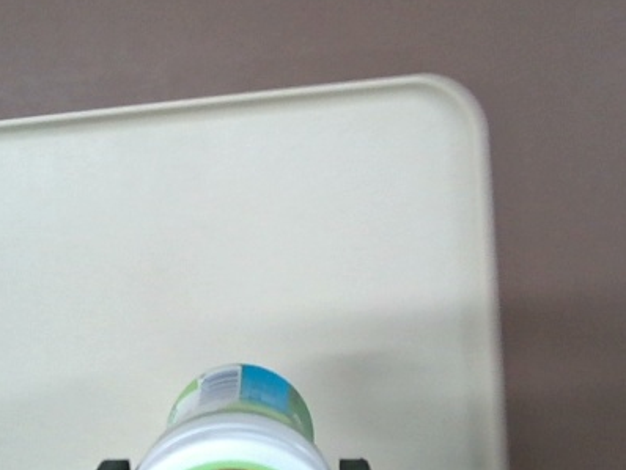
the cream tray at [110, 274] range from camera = 33 cm
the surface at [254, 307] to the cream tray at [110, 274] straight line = 8 cm
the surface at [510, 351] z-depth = 34 cm
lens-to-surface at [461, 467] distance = 34 cm
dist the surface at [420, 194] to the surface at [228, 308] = 12 cm
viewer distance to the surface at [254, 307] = 34 cm
